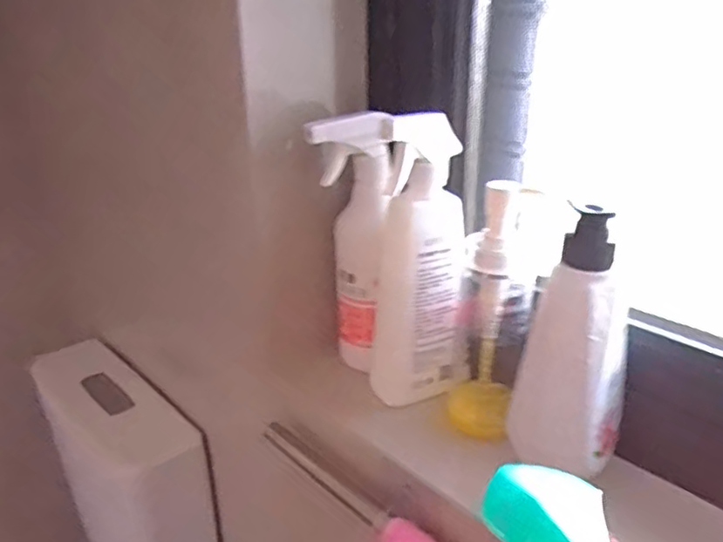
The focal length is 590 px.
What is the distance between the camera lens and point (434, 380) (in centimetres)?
51.0

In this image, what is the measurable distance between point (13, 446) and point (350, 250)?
3.373 feet

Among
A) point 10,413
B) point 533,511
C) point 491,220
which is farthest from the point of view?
point 10,413

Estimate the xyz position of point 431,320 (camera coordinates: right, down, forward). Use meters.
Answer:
(0.058, 0.041, 0.485)

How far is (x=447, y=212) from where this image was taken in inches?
18.20

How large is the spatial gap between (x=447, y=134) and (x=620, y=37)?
8.75 inches

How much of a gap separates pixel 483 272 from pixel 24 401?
3.763 feet

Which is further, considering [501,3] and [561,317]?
[501,3]

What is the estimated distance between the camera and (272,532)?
3.297 ft

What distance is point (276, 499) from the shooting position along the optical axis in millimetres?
1019

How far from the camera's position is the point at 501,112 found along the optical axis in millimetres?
500

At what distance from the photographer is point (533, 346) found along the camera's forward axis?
38.8 centimetres

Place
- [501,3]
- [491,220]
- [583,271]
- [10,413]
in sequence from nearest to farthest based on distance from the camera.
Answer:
1. [583,271]
2. [491,220]
3. [501,3]
4. [10,413]

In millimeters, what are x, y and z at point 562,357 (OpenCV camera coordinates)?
(129, 56, 375)

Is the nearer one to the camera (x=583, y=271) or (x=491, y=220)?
(x=583, y=271)

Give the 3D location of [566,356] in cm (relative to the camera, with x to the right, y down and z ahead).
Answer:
(13.1, 5.5, 37.3)

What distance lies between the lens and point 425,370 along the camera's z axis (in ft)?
1.649

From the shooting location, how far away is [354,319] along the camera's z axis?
1.778ft

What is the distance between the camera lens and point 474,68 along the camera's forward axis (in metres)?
0.509

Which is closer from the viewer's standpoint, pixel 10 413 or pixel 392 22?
pixel 392 22

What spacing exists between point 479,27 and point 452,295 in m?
0.229

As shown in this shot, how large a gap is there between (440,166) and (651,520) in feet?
1.039

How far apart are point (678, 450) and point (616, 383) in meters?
0.065
